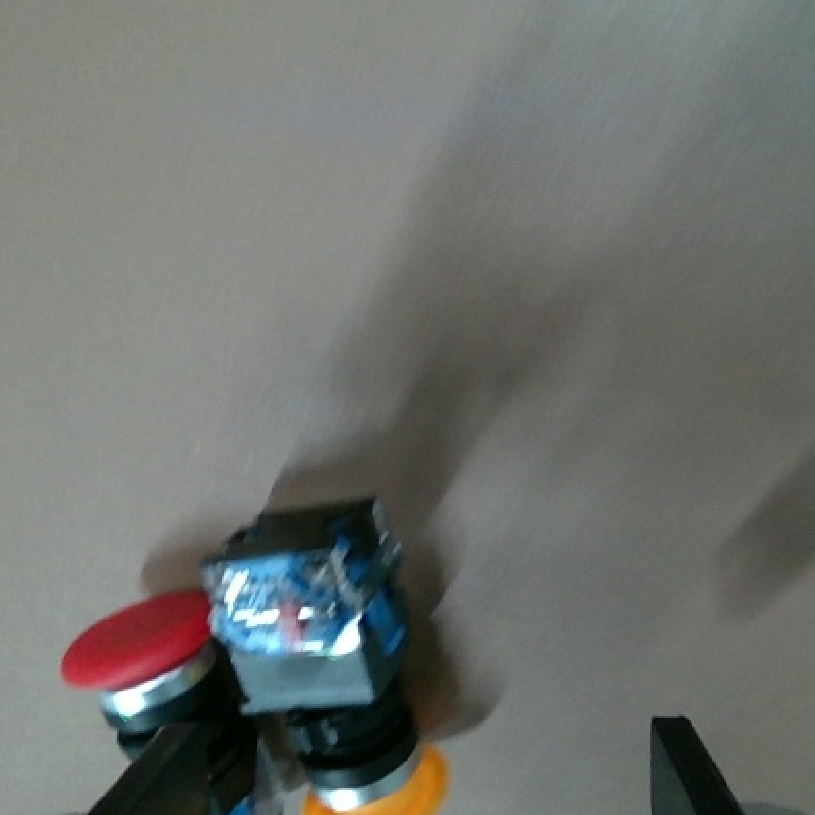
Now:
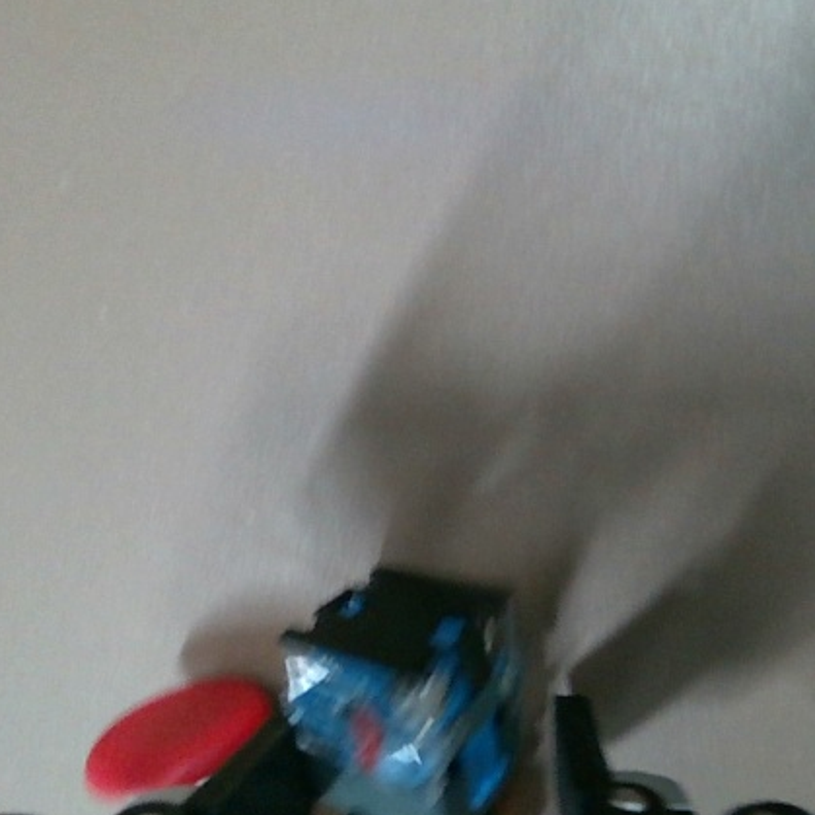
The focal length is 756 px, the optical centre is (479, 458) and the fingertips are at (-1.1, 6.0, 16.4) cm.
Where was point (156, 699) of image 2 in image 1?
[120, 611]
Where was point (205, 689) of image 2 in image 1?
[160, 600]
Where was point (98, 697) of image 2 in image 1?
[68, 615]
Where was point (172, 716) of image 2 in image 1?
[132, 625]
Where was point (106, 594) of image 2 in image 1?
[71, 522]
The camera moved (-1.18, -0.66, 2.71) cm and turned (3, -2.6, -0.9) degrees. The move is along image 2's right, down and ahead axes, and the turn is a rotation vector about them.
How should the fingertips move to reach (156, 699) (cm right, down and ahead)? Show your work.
Same point in image 1: (120, 611)
Lens distortion: small
Corrected for the turn = (120, 611) rotated by (-3, 2.6, 0.9) degrees = (155, 644)
Disparity in y = 644 − 699 = -55 px
Pixels from centre = 644 − 458 = 186 px
Depth = (focal length × move down − pixels from centre × move ahead) ÷ disparity = (756 × (-0.66) − 186 × 2.71) ÷ (-55) = (-498.96 − 504.06) ÷ (-55) = -1003.02 ÷ (-55) = 18.2 cm
Right of the camera = (x − centre x) × depth ÷ focal length = (156 − 479) × 18.2 ÷ 756 = -7.8 cm
Down from the camera = (y − centre y) × depth ÷ focal length = (699 − 458) × 18.2 ÷ 756 = 5.8 cm
From the fingertips = (right, down, depth) − fingertips = (-7.8, 5.8, 18.2) − (-1.1, 6.0, 16.4) = (-6.7, -0.2, 1.8) cm
Would closing now pinch that exact spot? no
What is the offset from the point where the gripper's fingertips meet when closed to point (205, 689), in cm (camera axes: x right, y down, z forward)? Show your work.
Same point in image 1: (160, 600)
Lens distortion: small
Corrected for the turn = (160, 600) rotated by (-3, 2.6, 0.9) degrees = (194, 634)
Disparity in y = 634 − 689 = -55 px
Pixels from centre = 634 − 458 = 176 px
Depth = (focal length × move down − pixels from centre × move ahead) ÷ disparity = (756 × (-0.66) − 176 × 2.71) ÷ (-55) = (-498.96 − 476.96) ÷ (-55) = -975.92 ÷ (-55) = 17.7 cm
Right of the camera = (x − centre x) × depth ÷ focal length = (205 − 479) × 17.7 ÷ 756 = -6.4 cm
Down from the camera = (y − centre y) × depth ÷ focal length = (689 − 458) × 17.7 ÷ 756 = 5.4 cm
From the fingertips = (right, down, depth) − fingertips = (-6.4, 5.4, 17.7) − (-1.1, 6.0, 16.4) = (-5.3, -0.6, 1.3) cm
Would closing now pinch that exact spot? no
